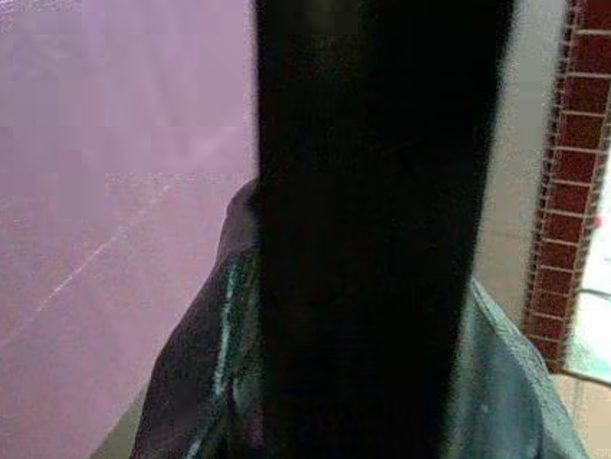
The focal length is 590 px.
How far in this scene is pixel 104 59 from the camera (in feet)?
1.312

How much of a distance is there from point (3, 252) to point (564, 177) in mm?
686

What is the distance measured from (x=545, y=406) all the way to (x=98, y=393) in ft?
1.393

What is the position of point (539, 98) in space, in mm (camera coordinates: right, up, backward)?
(294, 165, -734)

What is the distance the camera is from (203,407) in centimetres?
6.2

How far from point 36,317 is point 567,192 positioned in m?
0.680

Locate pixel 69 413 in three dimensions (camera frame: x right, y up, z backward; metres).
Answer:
(-0.166, -0.129, -0.418)

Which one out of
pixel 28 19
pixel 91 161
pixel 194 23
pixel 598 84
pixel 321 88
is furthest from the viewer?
pixel 598 84

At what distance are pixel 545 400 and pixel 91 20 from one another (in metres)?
0.395

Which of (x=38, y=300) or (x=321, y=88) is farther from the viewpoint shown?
(x=38, y=300)

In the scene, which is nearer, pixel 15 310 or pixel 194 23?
pixel 15 310

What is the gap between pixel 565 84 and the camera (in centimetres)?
70.3

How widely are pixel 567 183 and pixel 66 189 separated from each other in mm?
649

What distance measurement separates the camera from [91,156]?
0.402 meters

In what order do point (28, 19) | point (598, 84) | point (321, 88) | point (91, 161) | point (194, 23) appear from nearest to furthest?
1. point (321, 88)
2. point (28, 19)
3. point (91, 161)
4. point (194, 23)
5. point (598, 84)

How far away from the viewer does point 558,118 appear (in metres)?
0.738

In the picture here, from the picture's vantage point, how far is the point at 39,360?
0.389 m

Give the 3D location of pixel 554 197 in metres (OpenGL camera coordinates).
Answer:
(0.341, 0.045, -0.812)

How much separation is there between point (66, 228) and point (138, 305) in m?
0.097

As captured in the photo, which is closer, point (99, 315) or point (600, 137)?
point (99, 315)

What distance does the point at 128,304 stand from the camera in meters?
0.453

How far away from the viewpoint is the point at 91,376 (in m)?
0.430

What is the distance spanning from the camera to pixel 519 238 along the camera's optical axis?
2.899 ft
